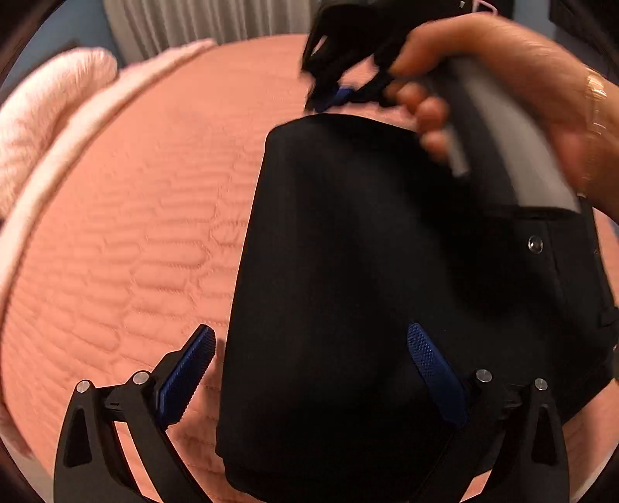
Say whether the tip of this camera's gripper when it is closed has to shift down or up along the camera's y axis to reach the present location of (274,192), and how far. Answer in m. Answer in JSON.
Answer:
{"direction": "up", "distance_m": 0.088}

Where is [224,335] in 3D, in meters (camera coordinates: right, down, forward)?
(-0.055, 0.047, 0.142)

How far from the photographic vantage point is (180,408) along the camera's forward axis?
0.224 feet

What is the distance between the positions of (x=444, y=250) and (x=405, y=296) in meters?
0.05

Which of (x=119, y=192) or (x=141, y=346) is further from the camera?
(x=119, y=192)

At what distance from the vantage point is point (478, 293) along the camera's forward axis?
0.15 meters

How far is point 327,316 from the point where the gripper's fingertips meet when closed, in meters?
0.01

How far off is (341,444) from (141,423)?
10.2 centimetres

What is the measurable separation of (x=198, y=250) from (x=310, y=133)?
0.502ft

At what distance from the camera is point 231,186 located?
20.8 cm

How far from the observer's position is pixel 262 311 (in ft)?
0.46

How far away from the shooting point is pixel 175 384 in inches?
2.78

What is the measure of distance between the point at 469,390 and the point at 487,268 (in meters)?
0.14

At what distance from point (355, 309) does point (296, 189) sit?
0.10 metres

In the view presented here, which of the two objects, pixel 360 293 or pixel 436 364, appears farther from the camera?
pixel 360 293

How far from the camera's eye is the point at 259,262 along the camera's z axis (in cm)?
15.4

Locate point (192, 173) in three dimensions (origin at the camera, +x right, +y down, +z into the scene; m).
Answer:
(-0.128, -0.094, 0.225)

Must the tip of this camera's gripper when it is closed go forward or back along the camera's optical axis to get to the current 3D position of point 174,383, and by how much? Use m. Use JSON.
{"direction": "back", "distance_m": 0.060}

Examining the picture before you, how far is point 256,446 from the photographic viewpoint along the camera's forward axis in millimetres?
98

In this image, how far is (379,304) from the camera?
0.475 feet

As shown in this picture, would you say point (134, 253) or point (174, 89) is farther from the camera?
point (174, 89)

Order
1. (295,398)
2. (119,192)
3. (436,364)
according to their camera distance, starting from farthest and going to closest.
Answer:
(119,192)
(295,398)
(436,364)

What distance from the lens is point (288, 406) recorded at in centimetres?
11.2

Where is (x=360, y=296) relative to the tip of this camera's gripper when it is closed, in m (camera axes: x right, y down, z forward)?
(0.031, -0.013, 0.016)

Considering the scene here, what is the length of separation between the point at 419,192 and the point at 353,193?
0.06 meters

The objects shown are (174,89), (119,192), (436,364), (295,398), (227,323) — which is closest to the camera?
(436,364)

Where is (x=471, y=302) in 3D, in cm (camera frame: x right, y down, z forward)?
(11.7, 3.0, 14.6)
